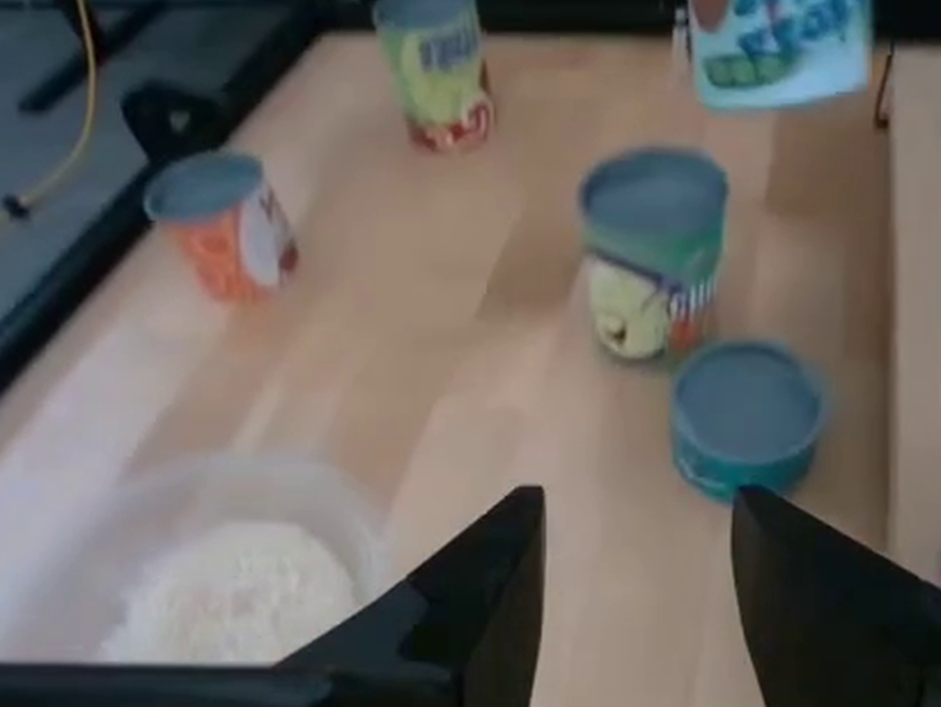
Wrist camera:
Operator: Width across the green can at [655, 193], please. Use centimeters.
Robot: It measures about 5.7 centimeters.
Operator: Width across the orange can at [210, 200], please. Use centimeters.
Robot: It measures about 5.8 centimeters.
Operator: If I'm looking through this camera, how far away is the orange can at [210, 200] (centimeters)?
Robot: 40.5 centimeters.
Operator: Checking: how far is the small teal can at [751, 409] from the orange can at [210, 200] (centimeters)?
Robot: roughly 30.9 centimeters
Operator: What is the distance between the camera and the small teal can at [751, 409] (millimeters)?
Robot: Around 310 millimeters.
